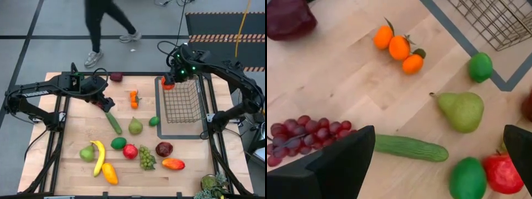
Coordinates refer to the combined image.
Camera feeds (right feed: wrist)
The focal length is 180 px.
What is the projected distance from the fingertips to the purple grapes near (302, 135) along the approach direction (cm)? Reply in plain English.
Something like 13.8 centimeters.
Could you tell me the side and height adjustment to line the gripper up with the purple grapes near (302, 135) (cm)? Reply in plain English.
Approximately 19.6 centimeters left and 8.6 centimeters down.
